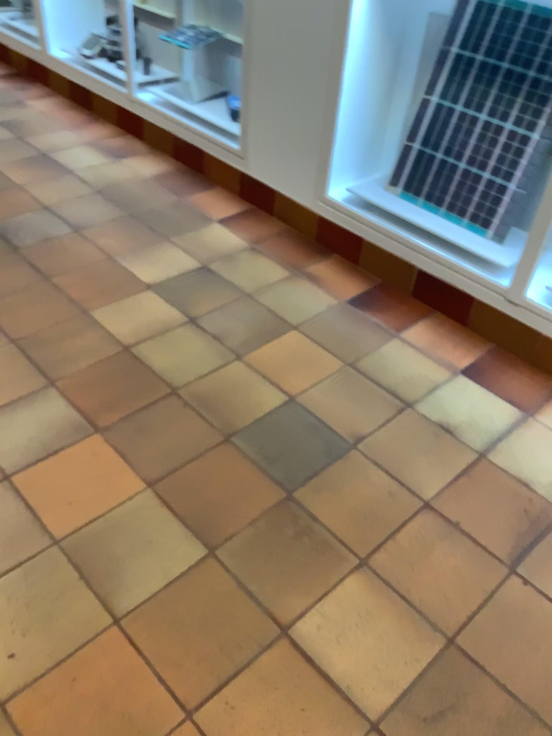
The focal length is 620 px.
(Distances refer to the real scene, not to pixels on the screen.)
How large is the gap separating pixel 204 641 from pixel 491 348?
1.37 meters

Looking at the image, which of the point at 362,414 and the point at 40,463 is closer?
the point at 40,463

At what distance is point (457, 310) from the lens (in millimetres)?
2199

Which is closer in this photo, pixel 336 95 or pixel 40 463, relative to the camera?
pixel 40 463

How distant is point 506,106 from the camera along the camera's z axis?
6.78 ft

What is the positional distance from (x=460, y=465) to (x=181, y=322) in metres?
1.01

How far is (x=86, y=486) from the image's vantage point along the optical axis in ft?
5.09

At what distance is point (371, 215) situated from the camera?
2.35 meters

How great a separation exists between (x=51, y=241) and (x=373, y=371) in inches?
53.7

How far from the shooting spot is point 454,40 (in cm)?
215

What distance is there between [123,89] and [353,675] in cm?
307

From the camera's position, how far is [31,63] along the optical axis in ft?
13.0

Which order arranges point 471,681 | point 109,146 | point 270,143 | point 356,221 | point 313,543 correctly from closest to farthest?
point 471,681 < point 313,543 < point 356,221 < point 270,143 < point 109,146

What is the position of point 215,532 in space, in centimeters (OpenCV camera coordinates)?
(-14, 41, 148)

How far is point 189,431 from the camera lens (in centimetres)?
173

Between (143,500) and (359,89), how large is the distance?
173 cm

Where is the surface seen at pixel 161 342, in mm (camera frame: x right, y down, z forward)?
(-369, -58, 2004)

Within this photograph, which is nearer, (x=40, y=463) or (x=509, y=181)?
(x=40, y=463)

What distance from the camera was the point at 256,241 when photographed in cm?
255

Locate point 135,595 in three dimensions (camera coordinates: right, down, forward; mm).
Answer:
(-303, 510, 1342)

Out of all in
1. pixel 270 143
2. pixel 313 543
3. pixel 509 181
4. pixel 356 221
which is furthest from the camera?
pixel 270 143

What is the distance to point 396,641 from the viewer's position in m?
1.31

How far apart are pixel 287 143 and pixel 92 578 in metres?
1.81
